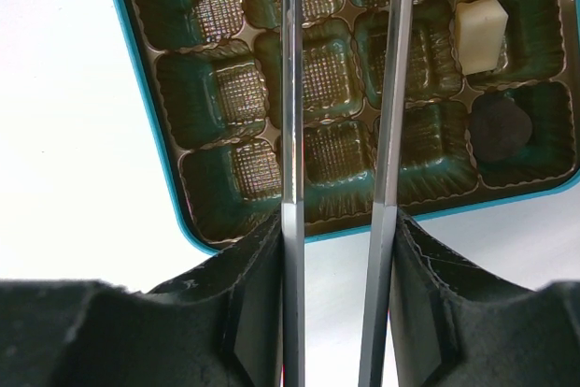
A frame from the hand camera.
How far sideways must you move the gripper to be aligned with the long metal tweezers near (293, 78)? Answer: 1.2 cm left to line up with the long metal tweezers near (293, 78).
How far to go forward till I'm level with the long metal tweezers near (293, 78)? Answer: Approx. 0.6 cm.
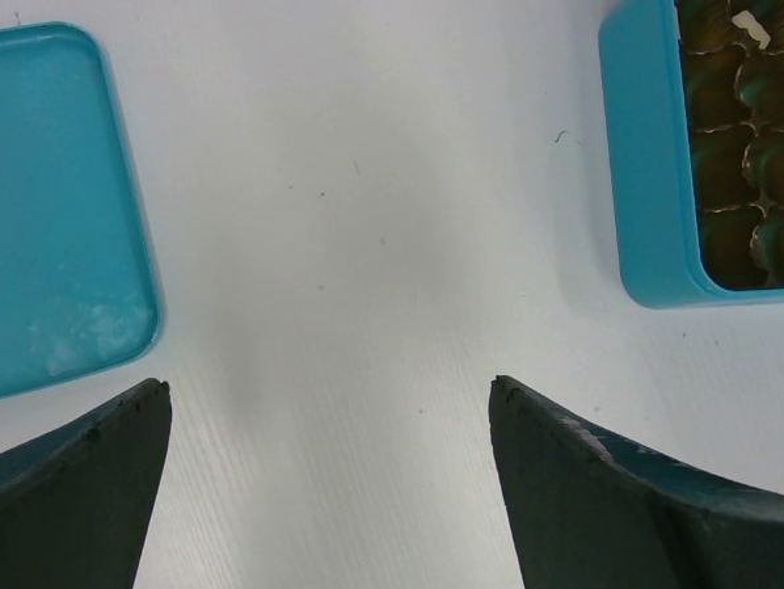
How far sideways must you move the gripper to be aligned with the teal box near (641, 158)? Answer: 16.7 cm right to line up with the teal box near (641, 158).
How far to go forward till I'm level with the teal box near (641, 158)? Answer: Approx. 17.6 cm.
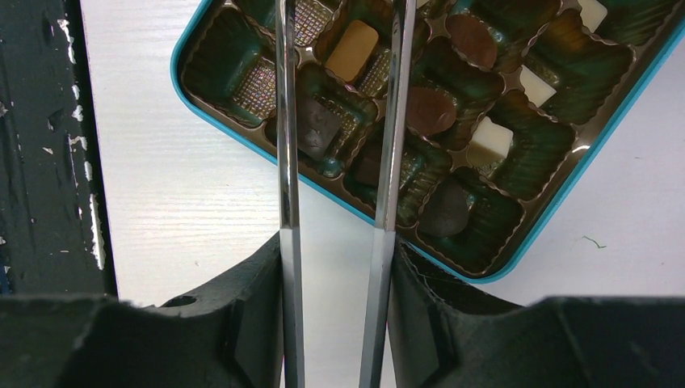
How far sideways must you move the gripper to be aligned with the box near (221, 56)? Answer: 5.8 cm left to line up with the box near (221, 56).
How far to go forward till I'm level with the box near (221, 56)? Answer: Approx. 8.2 cm.
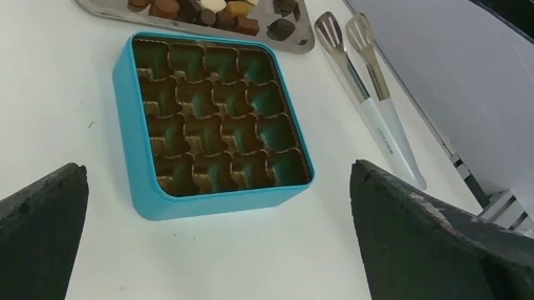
How far sideways must you move the gripper to be aligned with the box near (212, 199)? Answer: 0.7 cm left to line up with the box near (212, 199).
How far to go forward till I'm level with the box near (212, 199)? Answer: Approx. 12.4 cm.
